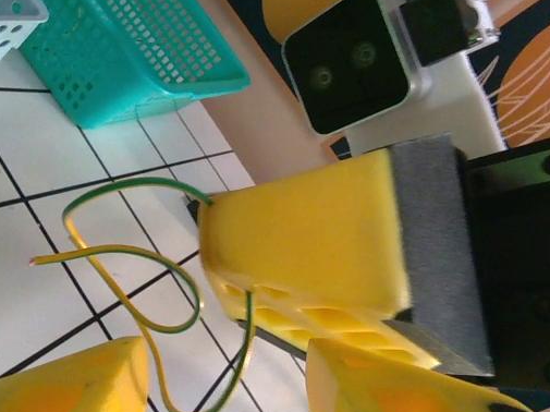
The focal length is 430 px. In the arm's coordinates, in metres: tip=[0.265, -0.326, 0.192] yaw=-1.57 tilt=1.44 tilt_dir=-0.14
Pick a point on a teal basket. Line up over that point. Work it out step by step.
Teal basket: pixel (127, 47)
Spot straight below the gripper: (225, 358)
Offset right in the picture ≈ -0.034 m
Offset up in the picture ≈ 0.275 m
Picture right, in the arm's axes = (cos(yaw), sin(yaw)) = (cos(-1.57), sin(-1.57)) = (0.001, -1.000)
Picture up, in the arm's axes = (-sin(yaw), cos(yaw)) = (1.000, 0.001)
Move = offset right × picture right + offset up × picture up = -0.034 × (0.001, -1.000) + 0.275 × (1.000, 0.001) = (0.275, 0.034) m
New position = tip + move = (0.265, -0.326) + (0.275, 0.034) = (0.540, -0.292) m
Length of the move = √(0.275² + 0.034²) = 0.277 m
Already lined up (within 0.02 m)? 0.277 ≥ 0.02, so no
